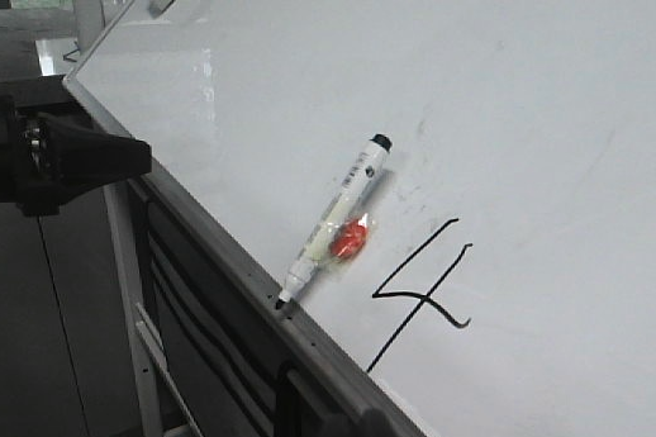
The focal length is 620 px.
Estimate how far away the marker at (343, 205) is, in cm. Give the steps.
Physical size ≈ 13.1 cm
Opposite edges: (279, 308), (386, 137)
Size in pixels = √((386 − 279)² + (308 − 137)²) = 202 px
Depth = focal length × physical size / size in pixels = 620 × 13.1 / 202 = 40.2 cm
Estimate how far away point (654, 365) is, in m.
0.27
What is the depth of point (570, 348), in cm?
29.2
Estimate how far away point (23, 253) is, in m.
1.01
